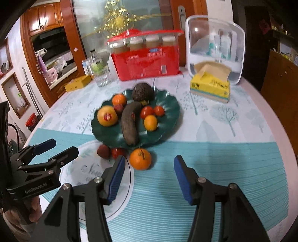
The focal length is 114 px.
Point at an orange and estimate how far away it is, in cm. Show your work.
Pixel: (139, 158)
Edges: (129, 159), (151, 159)
Apparent size = 151 - 129 = 22 px
True size ~ 4.0 cm
Depth = focal length * true size / apparent size = 114 * 4.0 / 22 = 20.7 cm
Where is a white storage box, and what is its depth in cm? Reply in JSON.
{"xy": [214, 48], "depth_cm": 34.7}
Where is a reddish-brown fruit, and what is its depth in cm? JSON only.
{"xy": [103, 152], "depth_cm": 21.7}
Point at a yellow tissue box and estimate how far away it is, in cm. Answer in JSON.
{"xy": [210, 86], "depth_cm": 30.0}
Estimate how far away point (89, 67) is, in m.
0.582
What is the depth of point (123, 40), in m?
0.356
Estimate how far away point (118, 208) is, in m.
0.159
